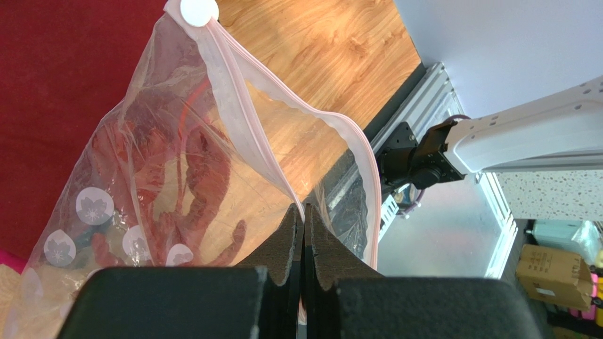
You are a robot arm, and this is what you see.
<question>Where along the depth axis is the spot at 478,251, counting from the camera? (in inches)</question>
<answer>30.2 inches</answer>
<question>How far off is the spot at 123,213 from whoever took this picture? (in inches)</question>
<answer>7.8 inches</answer>
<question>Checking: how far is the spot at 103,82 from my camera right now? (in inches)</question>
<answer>10.7 inches</answer>
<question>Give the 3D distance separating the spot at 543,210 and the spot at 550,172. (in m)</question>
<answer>0.402 metres</answer>
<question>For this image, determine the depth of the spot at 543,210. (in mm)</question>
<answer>2313 millimetres</answer>
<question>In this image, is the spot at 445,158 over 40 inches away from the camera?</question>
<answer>no</answer>
